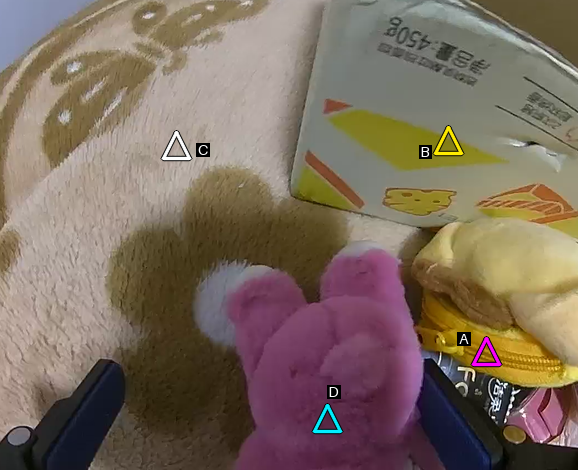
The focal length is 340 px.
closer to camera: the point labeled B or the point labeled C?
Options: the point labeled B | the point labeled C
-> the point labeled B
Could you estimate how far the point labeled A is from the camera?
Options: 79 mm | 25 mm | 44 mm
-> 79 mm
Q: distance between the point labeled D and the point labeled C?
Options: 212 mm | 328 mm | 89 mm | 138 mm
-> 138 mm
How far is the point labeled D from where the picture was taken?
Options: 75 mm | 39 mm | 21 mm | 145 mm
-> 75 mm
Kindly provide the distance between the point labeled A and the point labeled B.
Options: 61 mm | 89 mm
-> 61 mm
